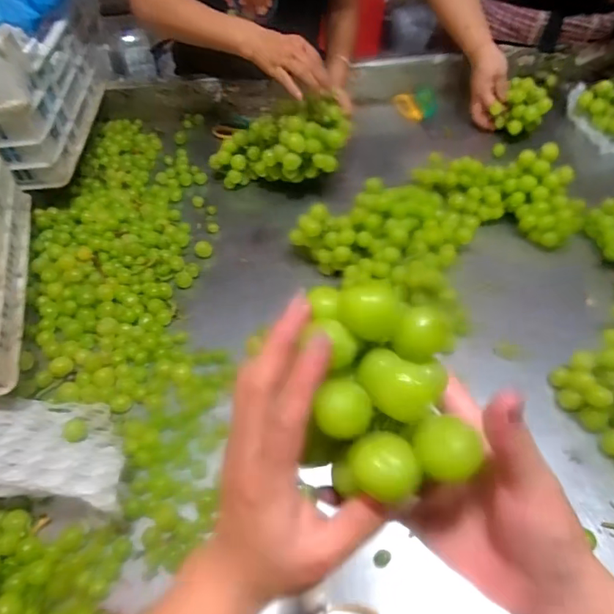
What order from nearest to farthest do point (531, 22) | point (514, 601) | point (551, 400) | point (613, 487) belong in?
point (514, 601)
point (613, 487)
point (551, 400)
point (531, 22)

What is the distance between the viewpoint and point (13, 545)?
53.1cm

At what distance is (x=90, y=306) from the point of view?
709 mm

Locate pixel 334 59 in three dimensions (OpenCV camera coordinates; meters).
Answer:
(0.053, -0.483, 0.943)

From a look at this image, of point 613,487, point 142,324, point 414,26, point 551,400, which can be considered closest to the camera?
point 613,487

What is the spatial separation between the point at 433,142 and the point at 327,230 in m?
0.538

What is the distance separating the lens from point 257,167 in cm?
87.0

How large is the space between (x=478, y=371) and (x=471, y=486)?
427 millimetres

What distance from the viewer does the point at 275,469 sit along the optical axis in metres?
0.219

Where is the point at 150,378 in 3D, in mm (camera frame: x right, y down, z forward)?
(-210, 96, 649)

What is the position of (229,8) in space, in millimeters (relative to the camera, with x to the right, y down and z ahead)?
(-136, -523, 846)

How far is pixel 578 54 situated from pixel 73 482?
118.8cm

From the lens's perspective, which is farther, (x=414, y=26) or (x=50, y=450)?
(x=414, y=26)

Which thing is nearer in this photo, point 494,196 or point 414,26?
point 494,196

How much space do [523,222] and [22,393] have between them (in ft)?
2.657

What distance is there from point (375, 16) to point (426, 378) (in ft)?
8.054

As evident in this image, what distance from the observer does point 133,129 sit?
1.010 metres

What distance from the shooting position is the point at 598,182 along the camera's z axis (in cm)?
98.0

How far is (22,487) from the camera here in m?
0.494

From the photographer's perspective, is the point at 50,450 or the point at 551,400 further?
the point at 551,400

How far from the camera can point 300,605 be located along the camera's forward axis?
1.663 ft

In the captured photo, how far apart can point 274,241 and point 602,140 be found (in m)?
0.643

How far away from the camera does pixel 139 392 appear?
638mm
